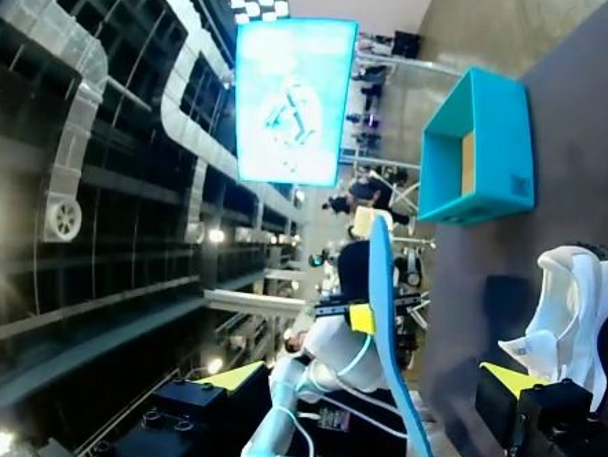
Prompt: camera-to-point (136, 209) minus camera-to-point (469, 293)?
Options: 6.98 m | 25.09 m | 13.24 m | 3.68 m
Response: 3.68 m

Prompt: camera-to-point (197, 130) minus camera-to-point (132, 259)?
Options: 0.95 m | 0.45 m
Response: 0.95 m

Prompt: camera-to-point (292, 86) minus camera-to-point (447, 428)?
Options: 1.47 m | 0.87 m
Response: 0.87 m

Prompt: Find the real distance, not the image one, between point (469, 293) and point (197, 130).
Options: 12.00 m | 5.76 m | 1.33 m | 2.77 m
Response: 5.76 m

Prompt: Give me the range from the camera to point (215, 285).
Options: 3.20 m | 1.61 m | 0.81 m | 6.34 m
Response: 6.34 m

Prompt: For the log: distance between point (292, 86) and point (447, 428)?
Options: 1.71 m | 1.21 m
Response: 1.71 m

